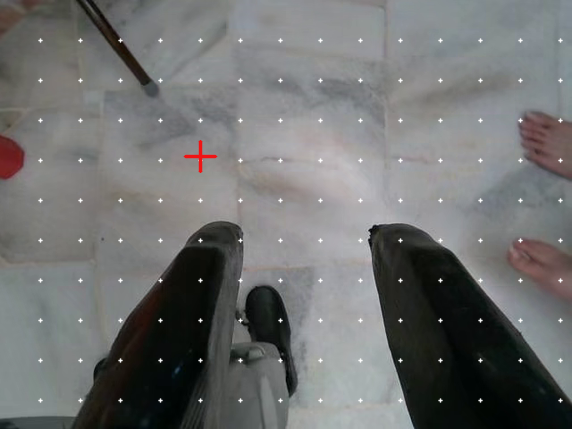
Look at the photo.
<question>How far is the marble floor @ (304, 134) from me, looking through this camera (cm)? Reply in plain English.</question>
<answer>Around 67.0 cm.</answer>
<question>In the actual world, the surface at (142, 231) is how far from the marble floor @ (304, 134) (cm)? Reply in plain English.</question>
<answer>Best guess: 34.9 cm.</answer>
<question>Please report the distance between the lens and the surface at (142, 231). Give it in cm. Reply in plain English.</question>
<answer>Roughly 66.5 cm from the viewpoint.</answer>
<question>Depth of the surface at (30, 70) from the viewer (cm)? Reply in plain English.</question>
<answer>About 72.9 cm from the camera.</answer>
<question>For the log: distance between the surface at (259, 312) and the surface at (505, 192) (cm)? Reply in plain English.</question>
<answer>Somewhere around 49.1 cm.</answer>
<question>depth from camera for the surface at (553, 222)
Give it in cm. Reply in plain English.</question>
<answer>Close to 64.6 cm.</answer>
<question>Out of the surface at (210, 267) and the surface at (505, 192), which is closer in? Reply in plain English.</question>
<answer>I'd say the surface at (210, 267).</answer>
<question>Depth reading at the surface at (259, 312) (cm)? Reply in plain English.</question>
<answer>About 61.1 cm.</answer>
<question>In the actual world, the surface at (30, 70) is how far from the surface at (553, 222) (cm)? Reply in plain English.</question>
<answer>Roughly 104.8 cm in a straight line.</answer>
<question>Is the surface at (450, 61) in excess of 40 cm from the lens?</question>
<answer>yes</answer>
